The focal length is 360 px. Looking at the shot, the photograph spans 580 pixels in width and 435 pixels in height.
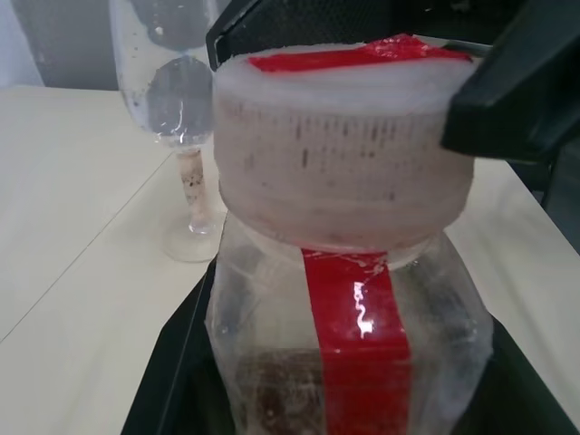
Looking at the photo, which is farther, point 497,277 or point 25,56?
point 25,56

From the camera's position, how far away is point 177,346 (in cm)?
6.1

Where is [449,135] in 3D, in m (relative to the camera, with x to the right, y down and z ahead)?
(0.027, -0.014, 0.062)

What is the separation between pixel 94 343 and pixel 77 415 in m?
0.047

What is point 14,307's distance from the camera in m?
0.255

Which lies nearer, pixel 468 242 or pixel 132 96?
pixel 132 96

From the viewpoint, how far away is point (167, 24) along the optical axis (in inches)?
7.49

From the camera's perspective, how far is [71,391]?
205 millimetres

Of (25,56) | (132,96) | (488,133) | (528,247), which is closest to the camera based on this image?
(488,133)

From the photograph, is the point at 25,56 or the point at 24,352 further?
the point at 25,56

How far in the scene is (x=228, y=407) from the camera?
0.062 metres

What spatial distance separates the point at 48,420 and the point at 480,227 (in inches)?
13.90

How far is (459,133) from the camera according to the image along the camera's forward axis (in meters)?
0.060

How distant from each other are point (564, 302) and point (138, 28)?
33.2 centimetres

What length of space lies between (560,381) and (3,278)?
1.300ft

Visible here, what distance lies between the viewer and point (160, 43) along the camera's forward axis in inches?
7.73

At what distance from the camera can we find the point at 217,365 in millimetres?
61

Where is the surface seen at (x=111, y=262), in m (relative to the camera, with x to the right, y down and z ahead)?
(-0.147, 0.036, 0.293)

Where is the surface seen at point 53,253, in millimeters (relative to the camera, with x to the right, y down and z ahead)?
(-203, 29, 303)

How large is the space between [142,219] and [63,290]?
9.4 centimetres

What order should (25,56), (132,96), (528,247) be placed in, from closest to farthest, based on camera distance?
(132,96) < (528,247) < (25,56)

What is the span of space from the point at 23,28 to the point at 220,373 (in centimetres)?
86.7

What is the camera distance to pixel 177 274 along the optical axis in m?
0.281
